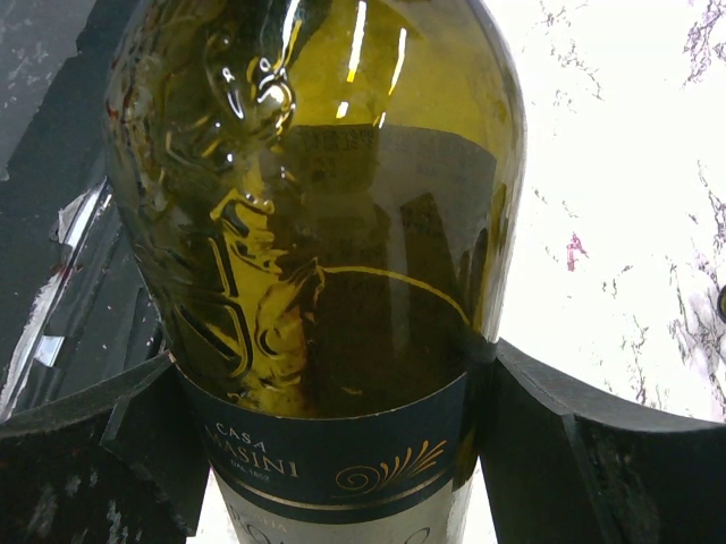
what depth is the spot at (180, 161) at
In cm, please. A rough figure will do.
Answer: 6 centimeters
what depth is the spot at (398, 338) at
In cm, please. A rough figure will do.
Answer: 7 centimeters
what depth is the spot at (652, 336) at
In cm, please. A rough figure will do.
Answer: 26 centimeters
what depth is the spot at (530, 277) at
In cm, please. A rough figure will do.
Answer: 27 centimeters
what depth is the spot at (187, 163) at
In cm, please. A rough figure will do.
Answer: 6 centimeters
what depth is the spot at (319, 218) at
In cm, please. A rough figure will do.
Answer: 6 centimeters
